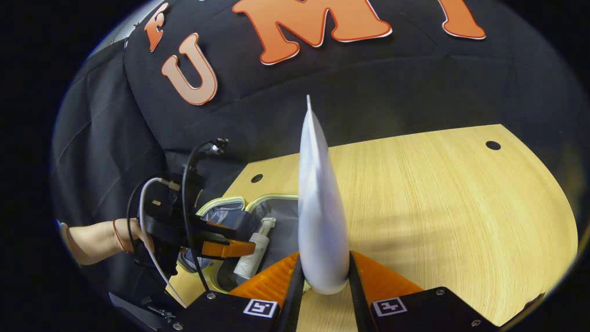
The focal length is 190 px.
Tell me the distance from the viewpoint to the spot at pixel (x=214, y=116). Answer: It's 64.6 cm away.
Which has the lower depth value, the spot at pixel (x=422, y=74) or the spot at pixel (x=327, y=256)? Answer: the spot at pixel (x=327, y=256)
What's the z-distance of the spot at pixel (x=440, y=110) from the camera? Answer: Approximately 43.0 cm.
